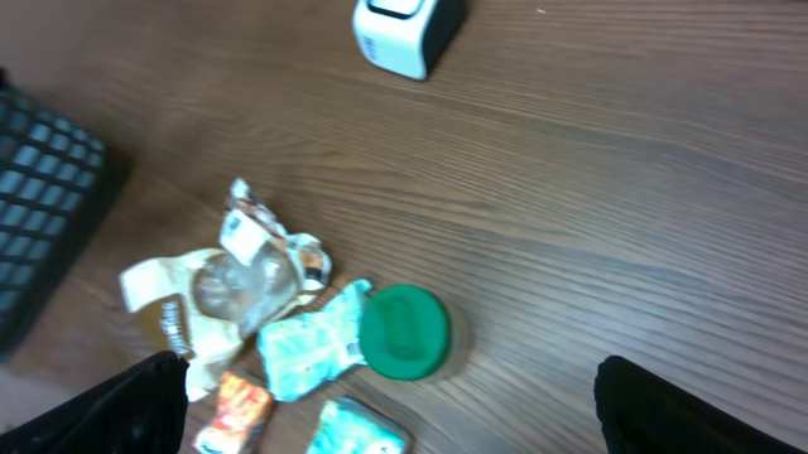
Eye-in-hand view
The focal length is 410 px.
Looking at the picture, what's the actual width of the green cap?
about 6 cm
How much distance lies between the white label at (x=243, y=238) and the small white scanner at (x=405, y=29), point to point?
about 26 cm
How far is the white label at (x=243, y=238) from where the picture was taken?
about 40 cm
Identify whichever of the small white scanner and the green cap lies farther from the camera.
the small white scanner
